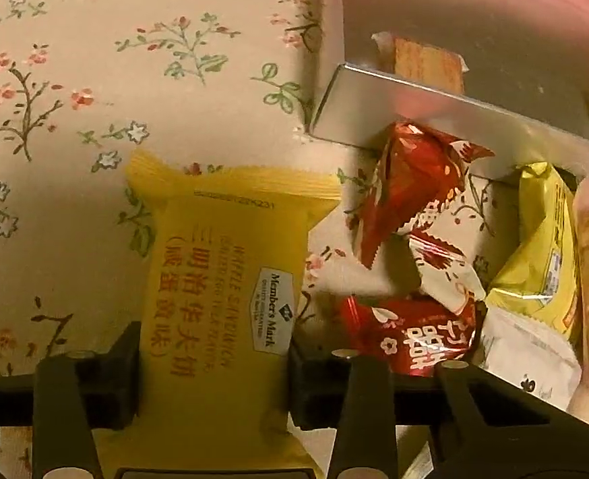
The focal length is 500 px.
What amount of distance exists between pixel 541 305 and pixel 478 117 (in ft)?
0.247

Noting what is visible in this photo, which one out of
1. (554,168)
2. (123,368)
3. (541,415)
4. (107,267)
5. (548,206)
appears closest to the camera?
(541,415)

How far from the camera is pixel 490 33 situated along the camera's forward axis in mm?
271

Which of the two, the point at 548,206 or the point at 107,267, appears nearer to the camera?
the point at 107,267

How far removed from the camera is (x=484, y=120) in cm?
18.6

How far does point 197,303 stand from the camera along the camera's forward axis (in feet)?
0.397

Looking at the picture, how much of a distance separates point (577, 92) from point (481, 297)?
0.191m

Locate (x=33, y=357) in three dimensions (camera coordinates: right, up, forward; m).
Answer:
(-0.084, -0.040, 0.146)

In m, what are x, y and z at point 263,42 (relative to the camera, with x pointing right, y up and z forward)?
(-0.013, 0.092, 0.224)

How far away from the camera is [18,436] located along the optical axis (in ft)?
0.439

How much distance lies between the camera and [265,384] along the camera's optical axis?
4.65 inches

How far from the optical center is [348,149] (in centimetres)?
21.1

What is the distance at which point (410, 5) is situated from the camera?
0.261 m

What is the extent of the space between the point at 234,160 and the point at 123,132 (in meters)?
0.045

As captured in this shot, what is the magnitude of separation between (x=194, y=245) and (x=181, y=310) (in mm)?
17

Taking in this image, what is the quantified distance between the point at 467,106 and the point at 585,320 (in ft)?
0.320

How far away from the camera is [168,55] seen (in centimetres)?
20.6

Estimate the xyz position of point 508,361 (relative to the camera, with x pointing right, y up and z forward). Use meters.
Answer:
(0.073, -0.041, 0.156)

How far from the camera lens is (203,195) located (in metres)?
0.133

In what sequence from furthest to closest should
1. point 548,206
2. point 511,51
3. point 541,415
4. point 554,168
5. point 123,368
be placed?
point 511,51 → point 554,168 → point 548,206 → point 123,368 → point 541,415

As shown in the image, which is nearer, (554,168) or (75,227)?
(75,227)

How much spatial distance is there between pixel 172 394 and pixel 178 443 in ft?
0.039

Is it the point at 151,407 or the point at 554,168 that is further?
the point at 554,168
